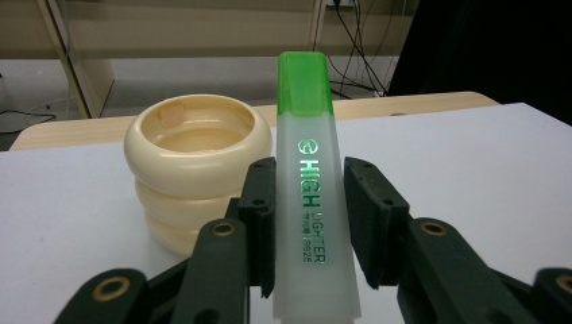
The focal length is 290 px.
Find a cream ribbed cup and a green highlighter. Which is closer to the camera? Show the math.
Cream ribbed cup: pixel (197, 138), depth: about 25.6 cm
Green highlighter: pixel (316, 299), depth: about 7.7 cm
Depths: 7.7 < 25.6
Closer: green highlighter
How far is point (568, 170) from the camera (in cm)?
39.2
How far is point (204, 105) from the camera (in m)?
0.244
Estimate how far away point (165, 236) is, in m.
0.215
